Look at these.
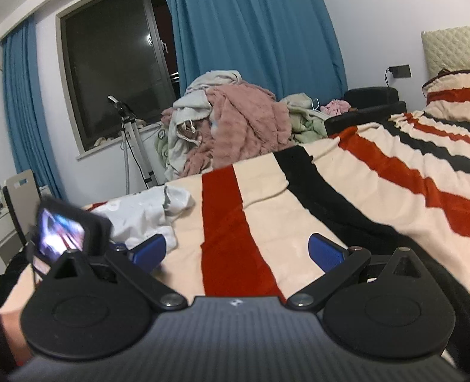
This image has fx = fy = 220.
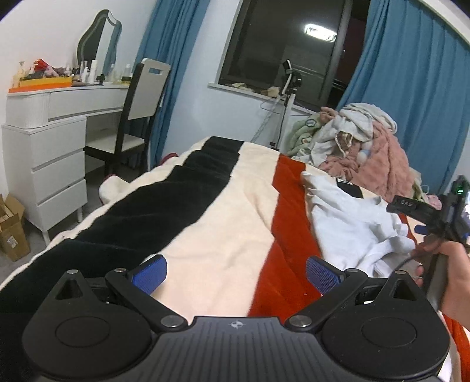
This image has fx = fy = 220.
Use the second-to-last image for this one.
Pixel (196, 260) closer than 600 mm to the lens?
Yes.
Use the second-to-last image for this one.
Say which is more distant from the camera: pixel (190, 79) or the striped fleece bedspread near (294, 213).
Pixel (190, 79).
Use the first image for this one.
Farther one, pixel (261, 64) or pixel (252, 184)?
Pixel (261, 64).
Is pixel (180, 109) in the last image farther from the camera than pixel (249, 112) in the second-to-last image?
Yes.
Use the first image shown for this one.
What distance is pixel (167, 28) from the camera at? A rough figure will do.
1431 mm.
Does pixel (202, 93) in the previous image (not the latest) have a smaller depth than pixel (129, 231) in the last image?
No.
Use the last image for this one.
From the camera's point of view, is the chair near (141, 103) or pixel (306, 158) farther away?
Pixel (306, 158).
